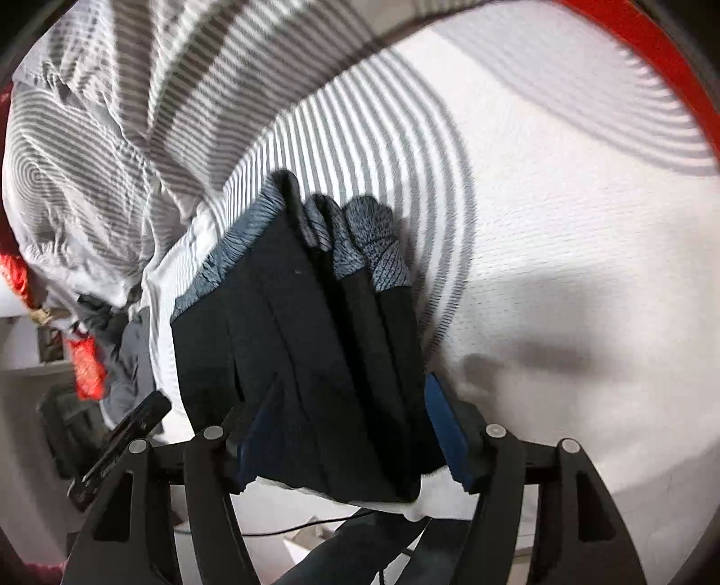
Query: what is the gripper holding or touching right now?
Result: maybe touching the folded black garment
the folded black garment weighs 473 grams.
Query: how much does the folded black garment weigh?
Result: it weighs 473 grams.
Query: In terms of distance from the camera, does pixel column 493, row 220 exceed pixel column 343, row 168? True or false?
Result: false
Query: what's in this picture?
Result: a folded black garment with a patterned grey-blue band lies on a white and grey striped bedcover, with a gripper's two fingers reaching in from the bottom.
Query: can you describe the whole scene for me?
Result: a wide-angle view looks down on a white cover with curved grey stripes, bunched up towards the upper left. a folded black piece of clothing with a grey-blue band sits on it between two gripper fingers. around the edges there's a red strip at the upper right, some dark and red items on the left, and what look like someone's dark-clothed legs at the bottom.
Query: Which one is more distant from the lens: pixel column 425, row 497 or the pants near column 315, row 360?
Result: pixel column 425, row 497
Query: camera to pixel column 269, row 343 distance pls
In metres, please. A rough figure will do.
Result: 0.16 metres
